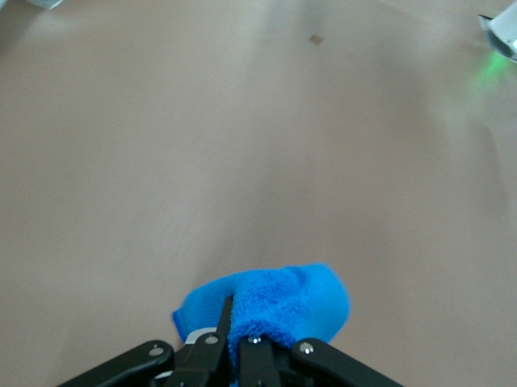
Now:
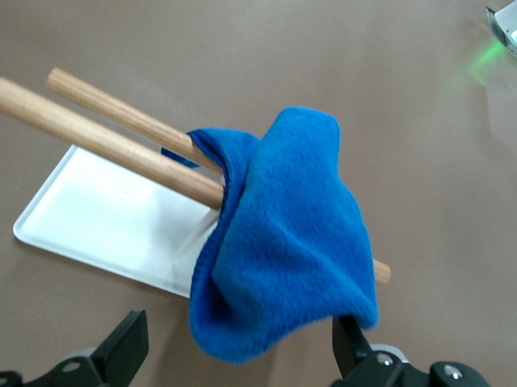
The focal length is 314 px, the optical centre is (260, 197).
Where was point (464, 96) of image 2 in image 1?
[466, 152]
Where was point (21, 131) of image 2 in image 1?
out of view
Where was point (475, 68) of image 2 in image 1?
[474, 106]
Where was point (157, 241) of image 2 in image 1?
out of view
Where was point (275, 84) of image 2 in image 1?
[230, 242]
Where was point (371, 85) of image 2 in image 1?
[349, 189]
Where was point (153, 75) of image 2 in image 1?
[86, 293]
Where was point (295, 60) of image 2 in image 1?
[252, 197]
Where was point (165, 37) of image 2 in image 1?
[97, 233]
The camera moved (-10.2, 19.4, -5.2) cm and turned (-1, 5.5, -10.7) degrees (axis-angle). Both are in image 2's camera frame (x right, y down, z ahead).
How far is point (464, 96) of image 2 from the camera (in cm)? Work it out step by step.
Match in image 1: (466, 152)
Lens distortion: small
Corrected for the turn = (466, 152) rotated by (1, -5.5, 10.7) degrees = (431, 183)
Parallax in y = 183 − 96 = 87 px
Pixels from centre = 183 − 197 = -14 px
Depth = (focal length × move down − pixels from centre × move ahead) / parallax = (314 × 19.4 − (-14) × (-5.2)) / 87 = (6091.6 − 72.8) / 87 = 6018.8 / 87 = 69.2 cm
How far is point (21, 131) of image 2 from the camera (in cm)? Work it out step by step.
Match in image 1: out of view, so can't triangulate
Estimated depth ≈ 27.0 cm
